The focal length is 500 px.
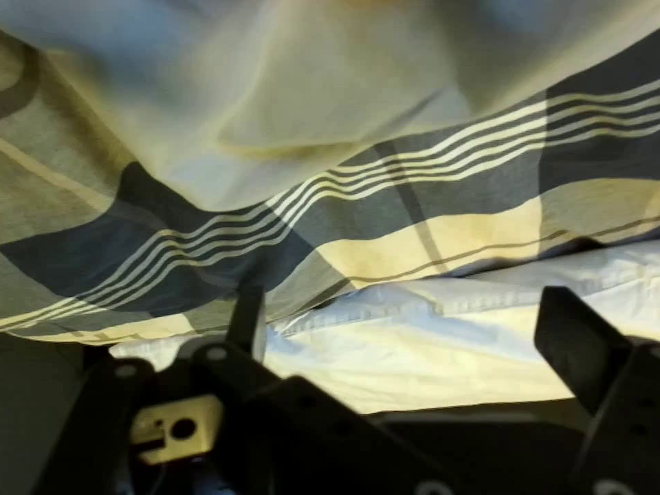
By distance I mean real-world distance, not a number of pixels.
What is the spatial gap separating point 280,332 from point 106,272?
199 millimetres

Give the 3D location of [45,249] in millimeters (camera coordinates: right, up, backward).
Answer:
(-156, -1, -268)

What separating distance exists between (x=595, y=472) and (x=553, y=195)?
0.939 ft

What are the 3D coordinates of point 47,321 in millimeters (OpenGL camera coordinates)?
(-201, -53, -348)

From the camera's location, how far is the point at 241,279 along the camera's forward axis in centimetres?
35.6

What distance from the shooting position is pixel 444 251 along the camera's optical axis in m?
0.397

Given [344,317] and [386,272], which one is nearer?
[386,272]

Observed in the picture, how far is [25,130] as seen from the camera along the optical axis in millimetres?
185

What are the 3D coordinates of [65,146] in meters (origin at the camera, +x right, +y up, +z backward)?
(-0.108, 0.041, -0.202)

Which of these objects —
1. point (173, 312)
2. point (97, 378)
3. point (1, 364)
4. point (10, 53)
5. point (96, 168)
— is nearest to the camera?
point (97, 378)

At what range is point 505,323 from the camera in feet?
1.502

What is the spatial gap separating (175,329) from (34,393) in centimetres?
15.7

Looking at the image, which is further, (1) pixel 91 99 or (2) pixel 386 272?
(2) pixel 386 272

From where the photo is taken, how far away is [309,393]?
9.4cm

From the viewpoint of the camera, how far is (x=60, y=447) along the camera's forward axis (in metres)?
0.084

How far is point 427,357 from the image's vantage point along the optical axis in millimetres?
500

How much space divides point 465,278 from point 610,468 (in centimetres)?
37.8

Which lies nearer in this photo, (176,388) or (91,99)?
(176,388)

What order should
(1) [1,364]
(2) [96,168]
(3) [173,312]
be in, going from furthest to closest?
1. (1) [1,364]
2. (3) [173,312]
3. (2) [96,168]

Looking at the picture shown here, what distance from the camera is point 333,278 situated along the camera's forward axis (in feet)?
1.381

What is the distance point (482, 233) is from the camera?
14.64 inches

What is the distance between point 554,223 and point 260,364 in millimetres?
319

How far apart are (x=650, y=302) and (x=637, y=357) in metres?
0.378
